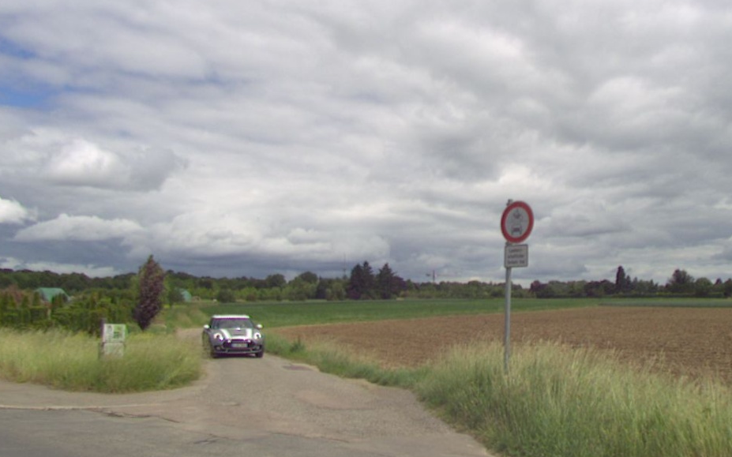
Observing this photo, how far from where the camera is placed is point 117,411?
12480mm

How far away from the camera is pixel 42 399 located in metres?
13.5

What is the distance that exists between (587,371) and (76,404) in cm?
843

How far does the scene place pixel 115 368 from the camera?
15162 mm

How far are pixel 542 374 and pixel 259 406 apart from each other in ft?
16.7

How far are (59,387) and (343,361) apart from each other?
8632mm

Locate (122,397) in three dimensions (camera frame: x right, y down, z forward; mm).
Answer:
(-4273, 2906, 14215)

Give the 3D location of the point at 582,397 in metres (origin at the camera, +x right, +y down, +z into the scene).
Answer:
(2.51, 1.89, 8.83)

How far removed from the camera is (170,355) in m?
17.5

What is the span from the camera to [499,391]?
32.4ft

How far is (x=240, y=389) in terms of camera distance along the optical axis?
1501cm

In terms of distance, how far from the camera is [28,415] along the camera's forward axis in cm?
1188

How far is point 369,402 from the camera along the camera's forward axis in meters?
12.9

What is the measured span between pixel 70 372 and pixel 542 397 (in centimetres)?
989

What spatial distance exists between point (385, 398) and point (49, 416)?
5.16 m

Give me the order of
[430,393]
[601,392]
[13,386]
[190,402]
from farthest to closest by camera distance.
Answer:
[13,386] > [190,402] > [430,393] > [601,392]

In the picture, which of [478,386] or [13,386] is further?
[13,386]

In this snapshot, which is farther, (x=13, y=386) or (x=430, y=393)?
(x=13, y=386)

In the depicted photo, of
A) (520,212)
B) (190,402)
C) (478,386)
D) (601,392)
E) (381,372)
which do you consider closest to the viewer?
(601,392)

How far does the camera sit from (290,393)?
45.9 feet

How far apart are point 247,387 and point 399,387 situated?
2.95 m

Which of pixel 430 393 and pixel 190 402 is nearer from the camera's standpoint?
pixel 430 393

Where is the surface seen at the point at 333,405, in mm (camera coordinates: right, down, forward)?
(-488, 2699, 12329)
